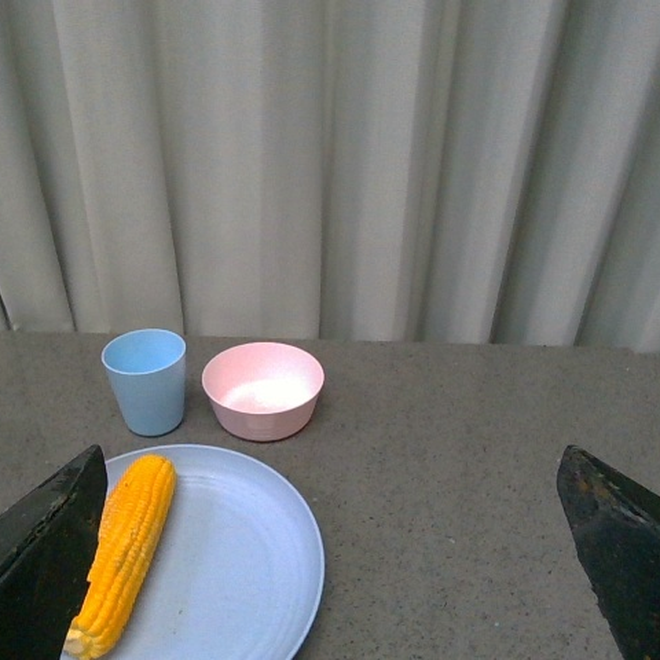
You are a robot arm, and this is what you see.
How much approach distance remains between the fingertips and the corn?
207 mm

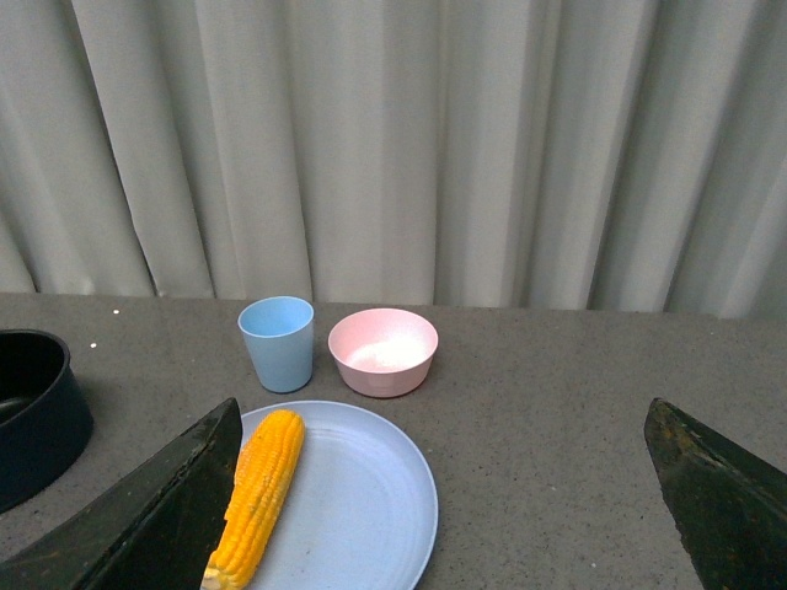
How much approach distance remains between the fingertips and the corn?
202 mm

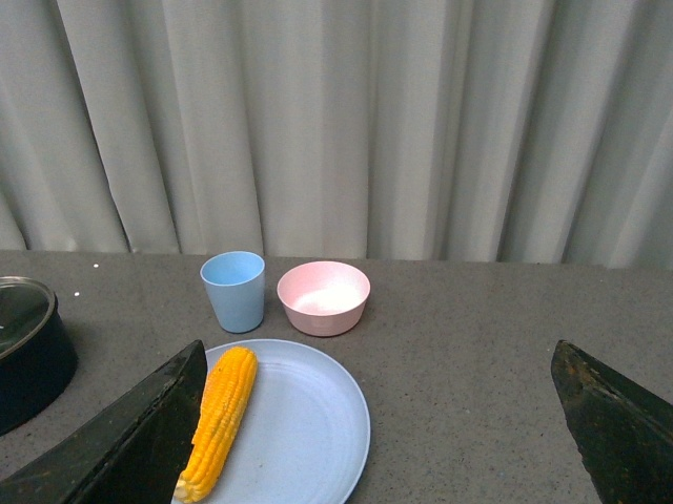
How much approach distance remains between the fingertips and the plate at x=300, y=448?
168 mm

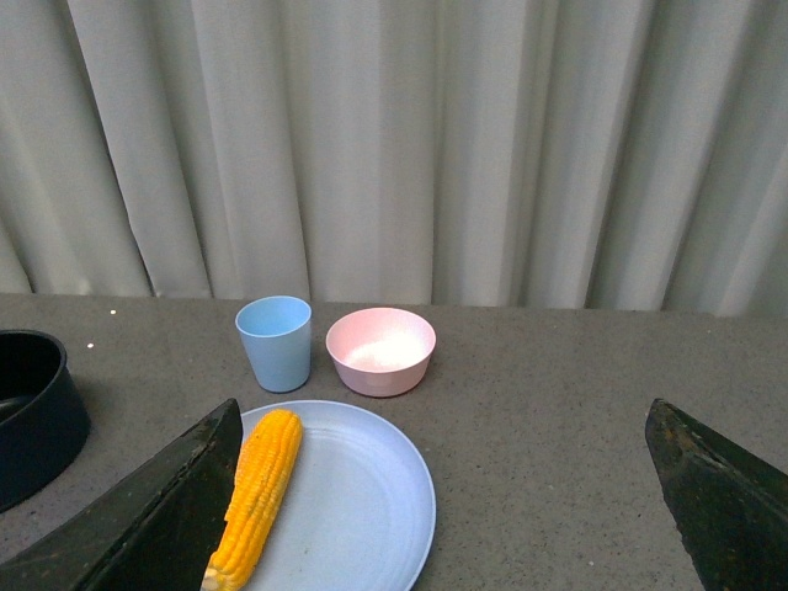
How much approach distance remains between the fingertips and the corn?
199 mm

